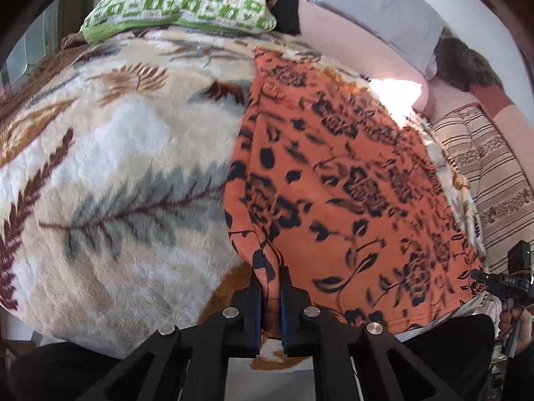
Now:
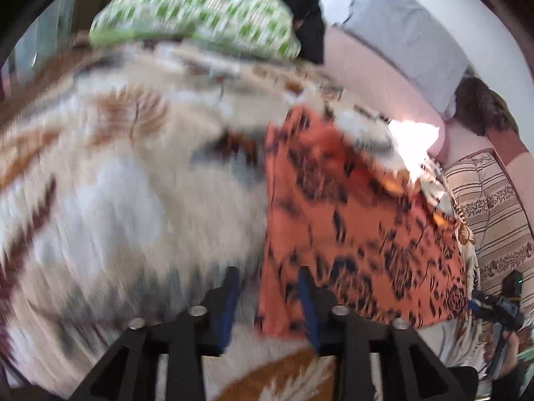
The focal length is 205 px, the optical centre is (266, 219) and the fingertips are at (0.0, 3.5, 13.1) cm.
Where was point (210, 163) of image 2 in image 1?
[205, 102]
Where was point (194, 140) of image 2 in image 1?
[190, 88]
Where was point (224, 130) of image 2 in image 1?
[214, 81]
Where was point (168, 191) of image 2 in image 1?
[172, 117]
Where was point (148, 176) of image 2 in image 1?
[156, 109]
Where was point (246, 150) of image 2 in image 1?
[234, 94]
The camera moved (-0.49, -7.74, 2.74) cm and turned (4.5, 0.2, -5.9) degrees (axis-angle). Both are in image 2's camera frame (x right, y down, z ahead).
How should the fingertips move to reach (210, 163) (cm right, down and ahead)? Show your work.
In image 1: (205, 102)
Lens distortion: too large to triangulate
Estimated depth ≈ 19.8 cm
Right of the camera ≈ -5.7 cm
Down from the camera ≈ -5.7 cm
Offset = (right, down, depth) - fingertips = (-5.7, -5.7, 19.8) - (0.0, 3.5, 13.1) = (-5.7, -9.2, 6.7) cm
Is that point where the fingertips would close? no
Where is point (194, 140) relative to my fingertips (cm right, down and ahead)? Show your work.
In image 1: (190, 88)
Lens distortion: too large to triangulate
Estimated depth ≈ 20.2 cm
Right of the camera ≈ -7.9 cm
Down from the camera ≈ -8.5 cm
Offset = (right, down, depth) - fingertips = (-7.9, -8.5, 20.2) - (0.0, 3.5, 13.1) = (-7.9, -12.0, 7.1) cm
Is that point where the fingertips would close? no
